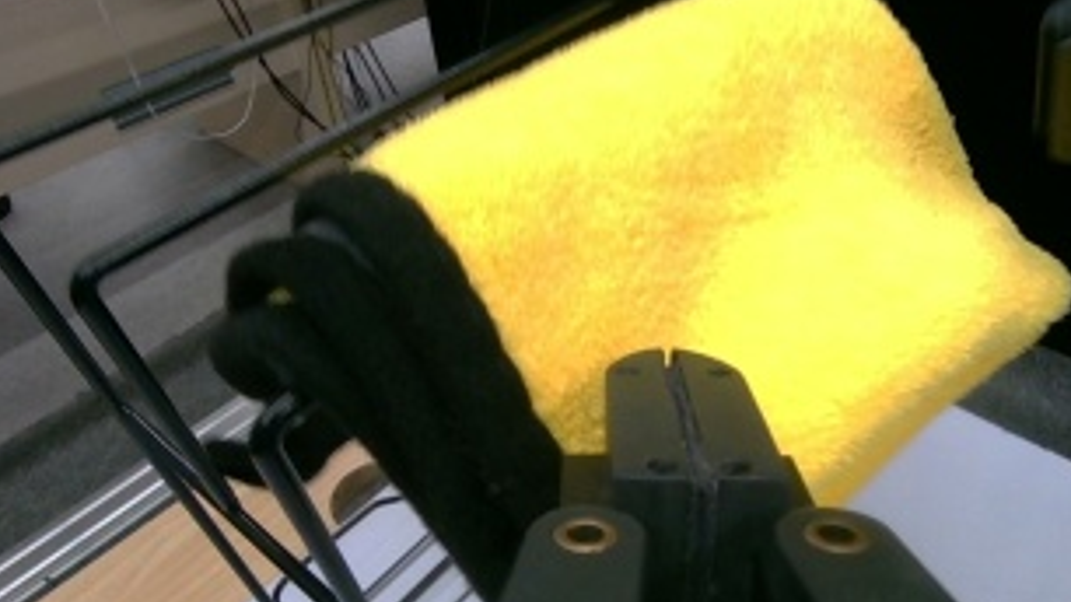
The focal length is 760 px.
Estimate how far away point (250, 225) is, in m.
1.618
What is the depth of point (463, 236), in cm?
11.5
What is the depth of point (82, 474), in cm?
117.6
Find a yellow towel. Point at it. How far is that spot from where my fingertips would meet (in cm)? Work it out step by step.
Where the fingertips would meet: at (653, 421), depth ≈ 11.4 cm
Yellow towel: at (698, 190), depth ≈ 13.6 cm
Forward = object depth − fingertip depth = 13.6 − 11.4 = 2.2 cm
Right of the fingertips ≈ 1.0 cm
Down from the fingertips ≈ -4.0 cm
Total distance = √(forward² + right² + down²) = √(2.2² + 1.0² + (-4.0)²) = 4.7 cm
